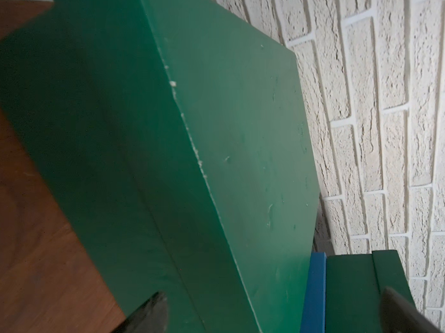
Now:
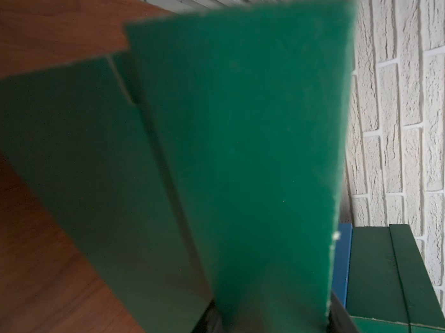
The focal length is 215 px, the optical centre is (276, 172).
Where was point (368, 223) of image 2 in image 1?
[345, 226]
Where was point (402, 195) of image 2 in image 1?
[383, 192]
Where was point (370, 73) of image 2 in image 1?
[334, 35]
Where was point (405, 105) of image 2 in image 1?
[384, 80]
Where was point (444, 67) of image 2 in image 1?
[441, 18]
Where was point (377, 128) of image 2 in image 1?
[348, 115]
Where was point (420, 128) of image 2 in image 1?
[405, 111]
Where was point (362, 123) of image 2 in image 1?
[328, 110]
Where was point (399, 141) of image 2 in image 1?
[378, 129]
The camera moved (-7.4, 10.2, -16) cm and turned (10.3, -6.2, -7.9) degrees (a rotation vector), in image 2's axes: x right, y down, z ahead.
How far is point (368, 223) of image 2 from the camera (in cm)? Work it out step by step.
Same point in image 1: (345, 226)
Lens distortion: small
Corrected for the turn = (345, 226) rotated by (-10.3, 6.2, 7.9) degrees = (366, 285)
Shift in y = 285 - 223 = 62 px
Pixels from centre = 285 - 172 = 113 px
Depth = (focal length · move down - pixels from centre · move ahead) / shift = (215 · 10.2 - 113 · (-16)) / 62 = (2193 - (-1808)) / 62 = 4001 / 62 = 64.5 cm
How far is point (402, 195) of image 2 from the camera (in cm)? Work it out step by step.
Same point in image 1: (383, 192)
Lens distortion: small
Corrected for the turn = (383, 192) rotated by (-10.3, 6.2, 7.9) degrees = (412, 253)
Shift in y = 253 - 195 = 58 px
Pixels from centre = 253 - 172 = 81 px
Depth = (focal length · move down - pixels from centre · move ahead) / shift = (215 · 10.2 - 81 · (-16)) / 58 = (2193 - (-1296)) / 58 = 3489 / 58 = 60.2 cm
